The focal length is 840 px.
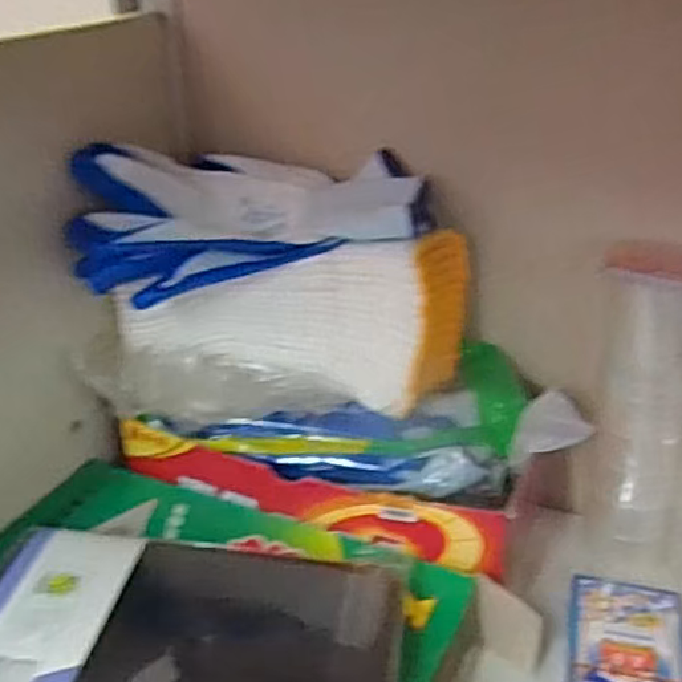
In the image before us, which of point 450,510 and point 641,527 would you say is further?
point 641,527

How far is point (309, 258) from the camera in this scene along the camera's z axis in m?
0.48

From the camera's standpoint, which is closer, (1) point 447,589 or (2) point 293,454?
(1) point 447,589

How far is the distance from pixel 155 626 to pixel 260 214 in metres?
0.26

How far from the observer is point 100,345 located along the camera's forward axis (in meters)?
0.53

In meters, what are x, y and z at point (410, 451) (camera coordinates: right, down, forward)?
(0.041, 0.065, 0.493)

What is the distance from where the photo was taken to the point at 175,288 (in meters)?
0.48

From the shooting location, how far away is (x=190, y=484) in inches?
20.79

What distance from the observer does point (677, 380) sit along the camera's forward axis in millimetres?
479

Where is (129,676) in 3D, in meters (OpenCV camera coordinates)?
(-0.124, 0.196, 0.487)

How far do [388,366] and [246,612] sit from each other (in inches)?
7.34

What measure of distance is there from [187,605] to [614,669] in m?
0.25

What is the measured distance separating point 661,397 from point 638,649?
14.1 centimetres

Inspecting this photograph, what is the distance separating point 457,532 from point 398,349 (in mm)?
108

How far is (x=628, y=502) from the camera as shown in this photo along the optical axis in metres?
0.53

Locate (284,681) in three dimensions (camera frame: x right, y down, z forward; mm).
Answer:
(-36, 218, 534)

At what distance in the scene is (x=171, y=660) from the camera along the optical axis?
50.4 cm

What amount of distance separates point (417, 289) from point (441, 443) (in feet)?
0.31

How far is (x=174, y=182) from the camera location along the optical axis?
0.52m

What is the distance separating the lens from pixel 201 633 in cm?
51.8
